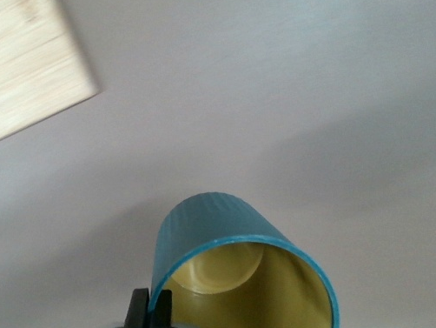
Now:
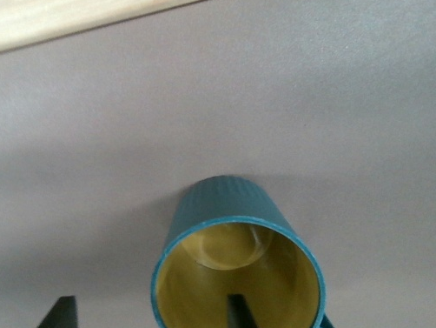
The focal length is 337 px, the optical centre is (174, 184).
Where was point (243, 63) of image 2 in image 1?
[26, 168]
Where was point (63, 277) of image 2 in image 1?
out of view
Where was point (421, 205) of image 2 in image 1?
[151, 226]
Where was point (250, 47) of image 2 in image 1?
[27, 159]
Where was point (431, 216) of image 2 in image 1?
[158, 231]
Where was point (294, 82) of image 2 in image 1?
[57, 173]
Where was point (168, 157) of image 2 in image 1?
[2, 227]
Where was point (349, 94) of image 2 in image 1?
[88, 174]
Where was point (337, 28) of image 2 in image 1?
[69, 141]
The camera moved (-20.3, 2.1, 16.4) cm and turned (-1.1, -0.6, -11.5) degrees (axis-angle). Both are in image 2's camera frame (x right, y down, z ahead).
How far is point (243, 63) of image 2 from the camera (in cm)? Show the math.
Same point in image 1: (26, 168)
Lens distortion: small
With the camera's turn undone = (26, 168) rotated by (1.1, 0.6, 11.5) degrees = (37, 133)
Shift in x = 37 − 243 = -206 px
Pixels from centre = 37 − 174 = -137 px
Depth = (focal length × move right − pixels from centre × move ahead) ÷ shift = (337 × (-20.3) − (-137) × 16.4) ÷ (-206) = (-6841.1 − (-2246.8)) ÷ (-206) = -4594.3 ÷ (-206) = 22.3 cm
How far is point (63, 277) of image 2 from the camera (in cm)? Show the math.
Same point in image 1: out of view, so can't triangulate
Estimated depth ≈ 27.4 cm
